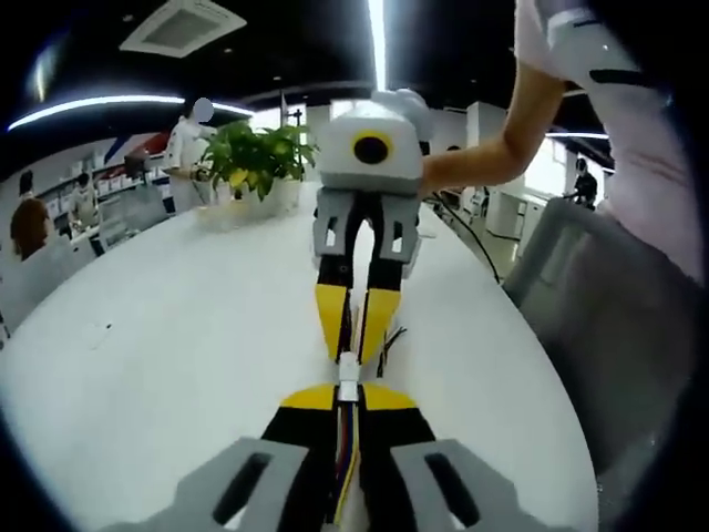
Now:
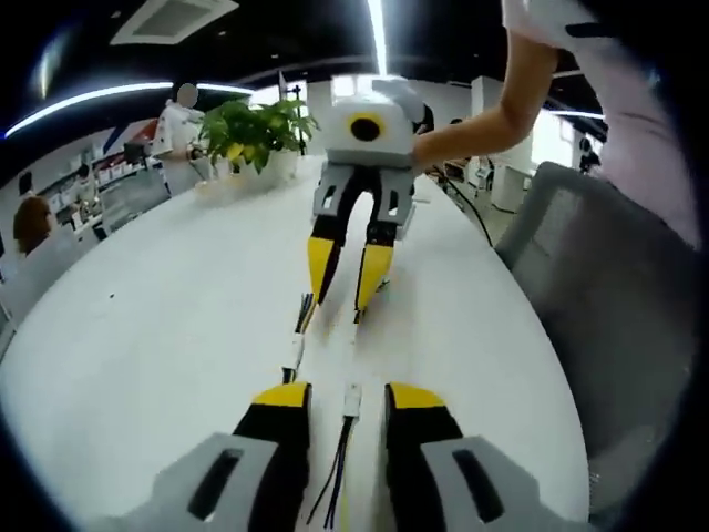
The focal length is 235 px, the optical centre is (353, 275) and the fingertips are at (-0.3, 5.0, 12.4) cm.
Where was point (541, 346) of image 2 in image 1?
[546, 376]
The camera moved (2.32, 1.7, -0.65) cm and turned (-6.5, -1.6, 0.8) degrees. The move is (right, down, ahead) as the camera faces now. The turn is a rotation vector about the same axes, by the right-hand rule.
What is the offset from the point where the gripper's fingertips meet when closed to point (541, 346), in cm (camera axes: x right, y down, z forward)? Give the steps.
Match in image 1: (546, 376)
Lens distortion: too large to triangulate
Estimated depth ~ 16.3 cm
Right of the camera ~ 18.0 cm
Down from the camera ~ 6.8 cm
Offset = (right, down, depth) - fingertips = (18.0, 6.8, 16.3) - (-0.3, 5.0, 12.4) = (18.3, 1.8, 3.9) cm
Between the fingers? no
